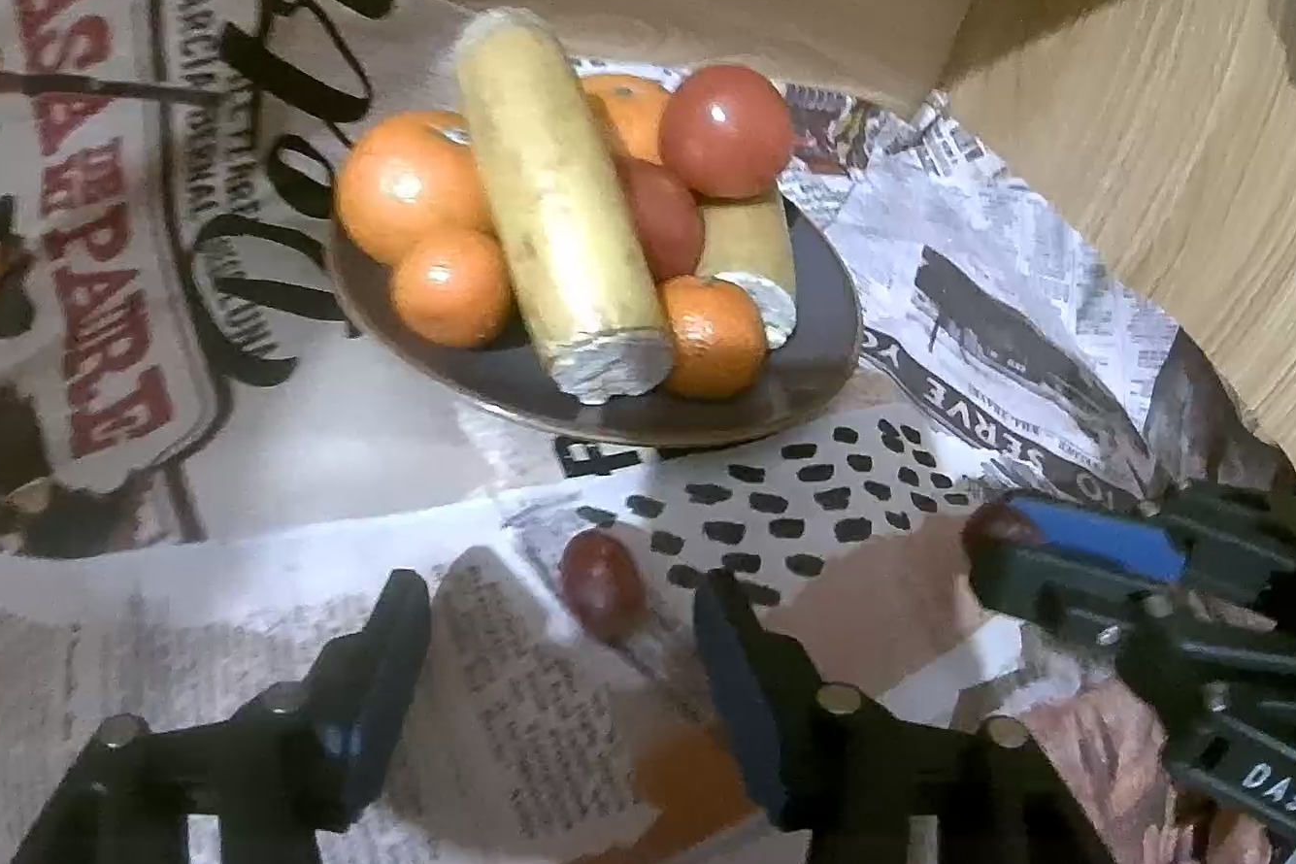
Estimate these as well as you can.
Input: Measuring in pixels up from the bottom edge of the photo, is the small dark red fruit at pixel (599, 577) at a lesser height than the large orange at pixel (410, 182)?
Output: Yes
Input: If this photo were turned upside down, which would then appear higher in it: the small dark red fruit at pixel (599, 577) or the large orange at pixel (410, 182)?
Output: The small dark red fruit
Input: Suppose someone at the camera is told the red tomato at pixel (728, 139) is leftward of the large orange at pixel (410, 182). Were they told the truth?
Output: No
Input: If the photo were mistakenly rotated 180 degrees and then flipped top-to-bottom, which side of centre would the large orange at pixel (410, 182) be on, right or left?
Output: Right
